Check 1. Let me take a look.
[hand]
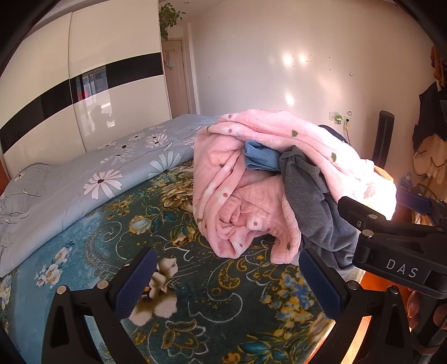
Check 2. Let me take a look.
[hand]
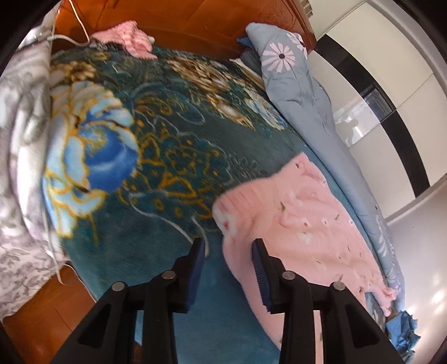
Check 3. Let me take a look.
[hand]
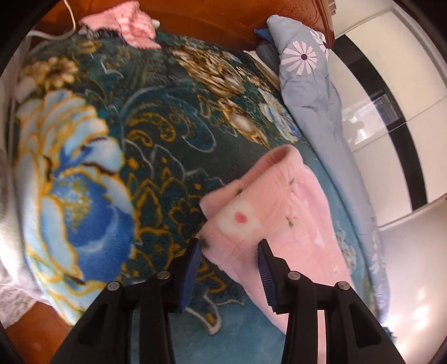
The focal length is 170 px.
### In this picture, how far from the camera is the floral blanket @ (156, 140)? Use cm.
16.7 cm

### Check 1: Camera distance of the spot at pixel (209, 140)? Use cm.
35.5 cm

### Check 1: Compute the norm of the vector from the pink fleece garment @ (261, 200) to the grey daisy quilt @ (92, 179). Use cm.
71.1 cm

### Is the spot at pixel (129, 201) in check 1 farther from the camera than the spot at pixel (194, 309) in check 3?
Yes

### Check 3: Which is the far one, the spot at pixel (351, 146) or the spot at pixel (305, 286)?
The spot at pixel (351, 146)

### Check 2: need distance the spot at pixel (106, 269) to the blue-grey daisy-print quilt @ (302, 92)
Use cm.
81.0 cm

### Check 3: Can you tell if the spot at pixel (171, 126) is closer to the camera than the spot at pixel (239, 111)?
Yes

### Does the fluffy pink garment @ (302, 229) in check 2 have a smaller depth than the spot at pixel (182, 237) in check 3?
No

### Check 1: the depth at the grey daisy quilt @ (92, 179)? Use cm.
58.5 cm

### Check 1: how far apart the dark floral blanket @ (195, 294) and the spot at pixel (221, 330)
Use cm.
8.3 cm

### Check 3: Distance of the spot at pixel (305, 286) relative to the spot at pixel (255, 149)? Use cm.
26.0 cm

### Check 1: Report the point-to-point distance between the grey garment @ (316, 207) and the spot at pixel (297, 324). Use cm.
20.0 cm

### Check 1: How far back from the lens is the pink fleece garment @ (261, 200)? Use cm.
31.7 cm

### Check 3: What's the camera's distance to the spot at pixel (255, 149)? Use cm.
29.2 cm

